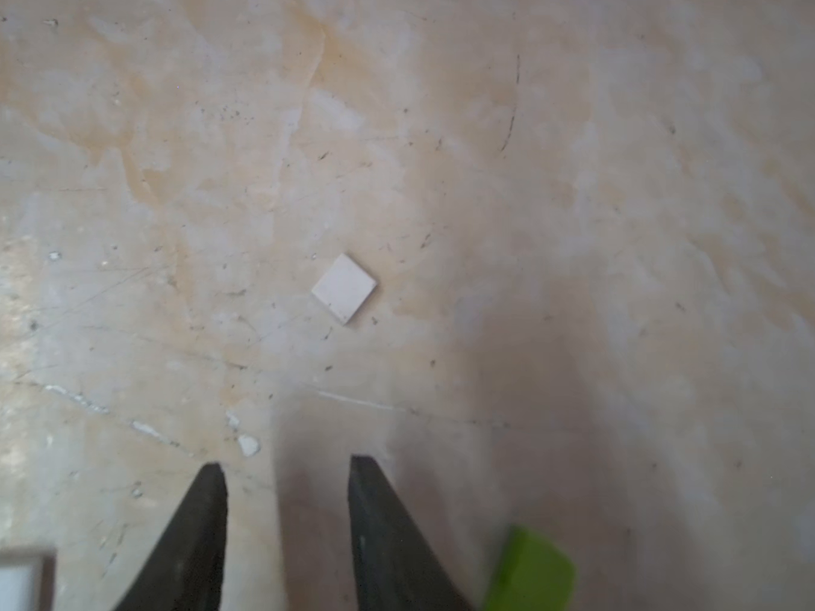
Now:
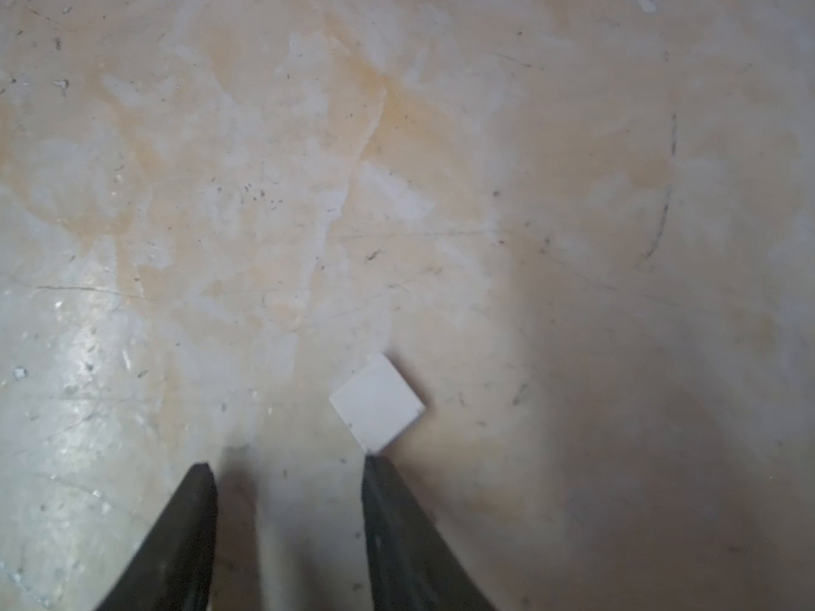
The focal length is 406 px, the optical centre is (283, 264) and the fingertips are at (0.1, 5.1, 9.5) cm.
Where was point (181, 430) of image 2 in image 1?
[193, 284]
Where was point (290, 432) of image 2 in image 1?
[275, 278]
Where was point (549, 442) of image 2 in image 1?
[444, 268]
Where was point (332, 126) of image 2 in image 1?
[286, 61]
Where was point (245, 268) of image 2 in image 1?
[229, 168]
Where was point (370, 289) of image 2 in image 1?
[323, 179]
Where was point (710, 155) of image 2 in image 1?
[539, 83]
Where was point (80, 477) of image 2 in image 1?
[119, 324]
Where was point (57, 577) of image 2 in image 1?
[113, 394]
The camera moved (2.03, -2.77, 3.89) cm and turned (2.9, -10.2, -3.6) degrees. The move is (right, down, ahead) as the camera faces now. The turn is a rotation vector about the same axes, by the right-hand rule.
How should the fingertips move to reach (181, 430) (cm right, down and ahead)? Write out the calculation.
In image 1: (193, 284)
Lens distortion: small
Without the rotation = (193, 284) rotated by (-2.9, 10.2, 3.6) degrees = (265, 301)
Shift in y = 301 - 430 = -129 px
Pixels from centre = 301 - 264 = 37 px
Depth = (focal length × move down - pixels from centre × move ahead) / shift = (406 × (-2.77) - 37 × 3.89) / (-129) = (-1124.62 - 143.93) / (-129) = -1268.55 / (-129) = 9.8 cm
Right of the camera ≈ -2.5 cm
Down from the camera ≈ 3.7 cm
Offset = (right, down, depth) - fingertips = (-2.5, 3.7, 9.8) - (0.1, 5.1, 9.5) = (-2.6, -1.4, 0.3) cm
Is that point where the fingertips would close? maybe
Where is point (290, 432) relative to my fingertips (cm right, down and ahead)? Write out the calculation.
In image 1: (275, 278)
Lens distortion: small
Without the rotation = (275, 278) rotated by (-2.9, 10.2, 3.6) degrees = (346, 301)
Shift in y = 301 - 432 = -131 px
Pixels from centre = 301 - 264 = 37 px
Depth = (focal length × move down - pixels from centre × move ahead) / shift = (406 × (-2.77) - 37 × 3.89) / (-131) = (-1124.62 - 143.93) / (-131) = -1268.55 / (-131) = 9.7 cm
Right of the camera ≈ 0.2 cm
Down from the camera ≈ 3.7 cm
Offset = (right, down, depth) - fingertips = (0.2, 3.7, 9.7) - (0.1, 5.1, 9.5) = (0.1, -1.4, 0.2) cm
Is that point where the fingertips would close? maybe
